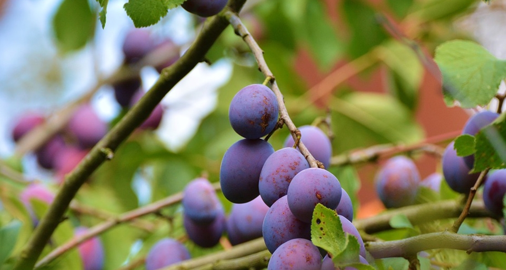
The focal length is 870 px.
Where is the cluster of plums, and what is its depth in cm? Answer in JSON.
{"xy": [281, 179], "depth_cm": 50.5}
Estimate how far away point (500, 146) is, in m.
0.509
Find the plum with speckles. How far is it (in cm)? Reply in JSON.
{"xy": [243, 169], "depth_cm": 53.7}
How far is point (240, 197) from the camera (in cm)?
54.8
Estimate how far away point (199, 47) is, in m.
0.562
